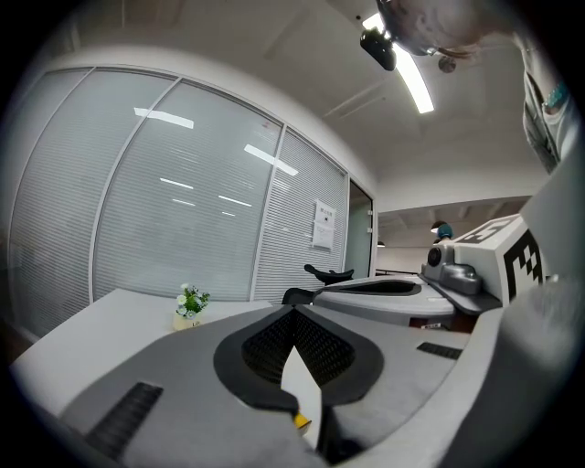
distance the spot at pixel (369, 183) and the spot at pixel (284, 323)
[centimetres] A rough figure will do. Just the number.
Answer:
278
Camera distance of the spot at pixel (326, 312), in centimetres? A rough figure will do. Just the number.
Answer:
9
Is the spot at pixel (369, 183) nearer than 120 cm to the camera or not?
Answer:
no
